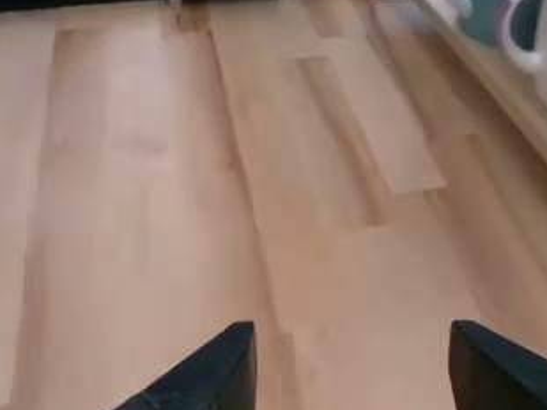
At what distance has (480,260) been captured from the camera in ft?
1.115

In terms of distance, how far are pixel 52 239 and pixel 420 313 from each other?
8.96 inches

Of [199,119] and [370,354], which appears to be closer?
[370,354]

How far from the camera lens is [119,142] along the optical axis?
427 millimetres

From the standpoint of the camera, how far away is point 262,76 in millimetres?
484

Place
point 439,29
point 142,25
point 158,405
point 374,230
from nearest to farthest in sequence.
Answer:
point 158,405, point 374,230, point 439,29, point 142,25

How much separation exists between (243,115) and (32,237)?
0.176m

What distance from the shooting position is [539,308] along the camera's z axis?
1.032 ft

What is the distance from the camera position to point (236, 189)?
1.275 ft

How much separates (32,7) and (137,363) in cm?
41.3

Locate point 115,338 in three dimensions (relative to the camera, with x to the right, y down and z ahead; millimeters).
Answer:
(-84, 72, 309)

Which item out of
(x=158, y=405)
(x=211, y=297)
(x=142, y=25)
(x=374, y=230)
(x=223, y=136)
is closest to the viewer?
(x=158, y=405)

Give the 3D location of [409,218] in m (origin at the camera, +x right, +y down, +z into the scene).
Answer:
(0.089, 0.009, 0.366)

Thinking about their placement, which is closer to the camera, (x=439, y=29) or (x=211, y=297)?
(x=211, y=297)

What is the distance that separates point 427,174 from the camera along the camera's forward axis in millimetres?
396

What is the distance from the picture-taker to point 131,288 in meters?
0.332

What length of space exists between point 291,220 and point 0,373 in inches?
7.28

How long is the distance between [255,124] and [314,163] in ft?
0.201

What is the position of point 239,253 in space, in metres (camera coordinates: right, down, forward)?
(-0.020, 0.030, 0.350)

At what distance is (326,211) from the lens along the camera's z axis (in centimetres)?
37.3

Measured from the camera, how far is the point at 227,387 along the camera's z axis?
0.253ft

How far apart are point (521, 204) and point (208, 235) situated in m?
0.207

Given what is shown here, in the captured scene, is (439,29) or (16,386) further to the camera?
(439,29)
